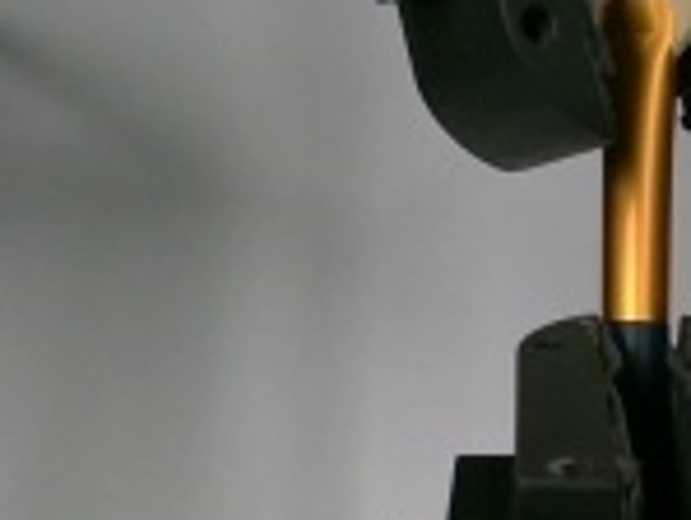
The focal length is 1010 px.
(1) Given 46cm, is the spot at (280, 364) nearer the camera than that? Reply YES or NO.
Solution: YES
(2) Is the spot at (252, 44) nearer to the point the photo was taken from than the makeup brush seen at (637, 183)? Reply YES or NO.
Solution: NO
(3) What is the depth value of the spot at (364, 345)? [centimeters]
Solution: roughly 31.0cm
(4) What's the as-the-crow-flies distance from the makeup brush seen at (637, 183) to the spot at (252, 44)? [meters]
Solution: roughly 0.316m
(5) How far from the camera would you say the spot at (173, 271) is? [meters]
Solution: roughly 0.337m
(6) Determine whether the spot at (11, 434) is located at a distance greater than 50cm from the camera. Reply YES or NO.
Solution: NO
